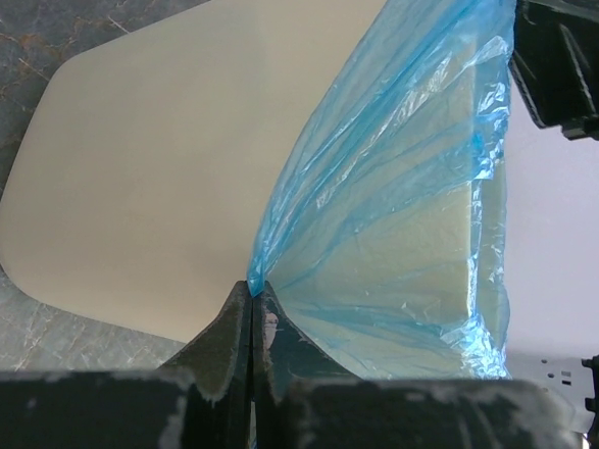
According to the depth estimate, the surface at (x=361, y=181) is 14 cm from the camera.
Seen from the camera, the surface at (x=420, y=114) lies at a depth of 14 cm.
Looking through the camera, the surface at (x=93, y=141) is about 22 cm away.
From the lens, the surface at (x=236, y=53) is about 19 cm away.
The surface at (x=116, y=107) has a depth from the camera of 23 cm.
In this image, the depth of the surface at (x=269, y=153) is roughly 17 cm.
